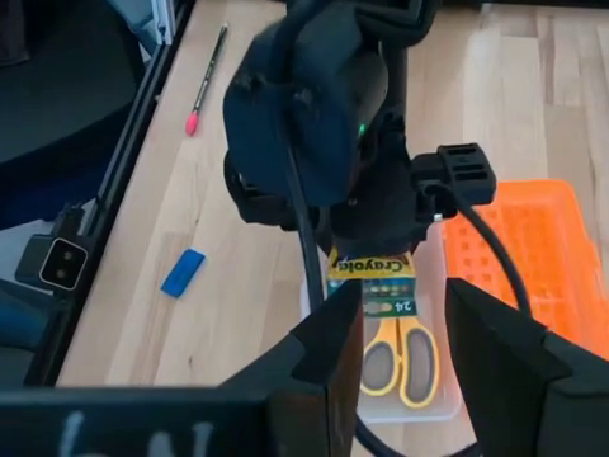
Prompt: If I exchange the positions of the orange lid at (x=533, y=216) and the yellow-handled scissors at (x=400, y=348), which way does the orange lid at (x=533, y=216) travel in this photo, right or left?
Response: left

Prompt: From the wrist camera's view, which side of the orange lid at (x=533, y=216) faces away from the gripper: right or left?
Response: right

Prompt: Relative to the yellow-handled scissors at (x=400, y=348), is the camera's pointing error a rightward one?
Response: no

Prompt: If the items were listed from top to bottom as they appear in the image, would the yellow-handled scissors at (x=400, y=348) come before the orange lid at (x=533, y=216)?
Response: no

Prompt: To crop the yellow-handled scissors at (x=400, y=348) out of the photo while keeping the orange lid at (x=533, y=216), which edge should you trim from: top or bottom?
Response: bottom

